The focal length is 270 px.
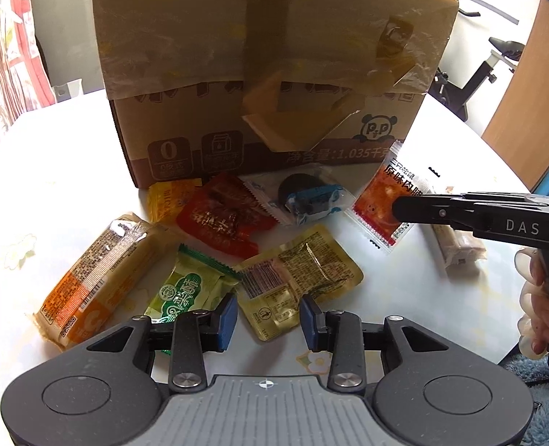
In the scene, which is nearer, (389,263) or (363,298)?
(363,298)

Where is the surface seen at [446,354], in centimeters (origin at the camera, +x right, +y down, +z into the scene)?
(5.1, 3.7, 6.1)

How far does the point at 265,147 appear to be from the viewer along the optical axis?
9.26 inches

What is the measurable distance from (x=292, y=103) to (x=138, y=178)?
14.4 centimetres

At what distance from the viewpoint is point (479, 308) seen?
8.02 inches

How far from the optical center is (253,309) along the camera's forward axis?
17.5 centimetres

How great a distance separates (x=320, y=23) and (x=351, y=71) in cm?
5.0

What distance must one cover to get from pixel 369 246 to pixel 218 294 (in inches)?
5.32

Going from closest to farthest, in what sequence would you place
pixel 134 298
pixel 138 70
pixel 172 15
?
pixel 172 15 → pixel 138 70 → pixel 134 298

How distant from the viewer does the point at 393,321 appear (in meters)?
0.09

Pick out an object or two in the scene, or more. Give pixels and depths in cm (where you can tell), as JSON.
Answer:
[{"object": "green packet", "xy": [188, 291], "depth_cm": 16.9}, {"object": "taped cardboard box", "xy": [272, 81], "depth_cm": 17.9}, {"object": "red packet", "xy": [221, 219], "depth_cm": 20.8}, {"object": "orange bar", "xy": [97, 273]}, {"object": "yellow flat packet", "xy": [298, 277], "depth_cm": 19.2}, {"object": "red-and-white meat snack packet", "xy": [385, 203], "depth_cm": 19.7}]

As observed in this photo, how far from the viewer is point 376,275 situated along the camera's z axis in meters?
0.21

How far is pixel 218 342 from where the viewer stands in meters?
0.10

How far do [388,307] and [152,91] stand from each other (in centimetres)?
24.0

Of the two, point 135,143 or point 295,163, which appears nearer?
point 135,143

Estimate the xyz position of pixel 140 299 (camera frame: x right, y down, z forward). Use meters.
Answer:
(-0.094, 0.053, 0.170)

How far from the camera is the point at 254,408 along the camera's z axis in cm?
4.7

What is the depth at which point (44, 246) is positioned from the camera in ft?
0.56
